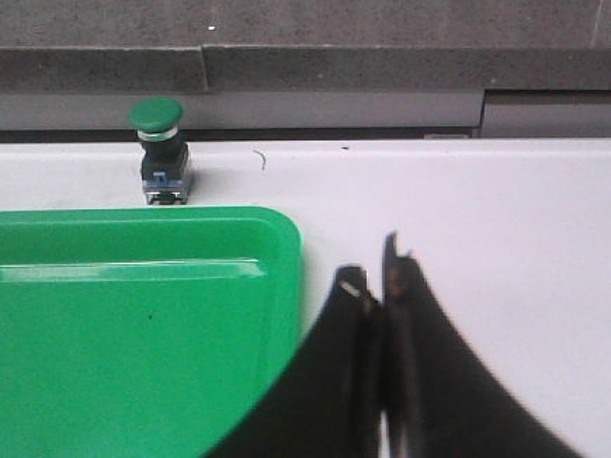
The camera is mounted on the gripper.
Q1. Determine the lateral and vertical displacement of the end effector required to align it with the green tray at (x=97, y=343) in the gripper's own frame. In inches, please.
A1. Left by 6.6 in, then down by 7.8 in.

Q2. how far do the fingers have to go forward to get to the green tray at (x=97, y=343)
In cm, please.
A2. 24.8 cm.

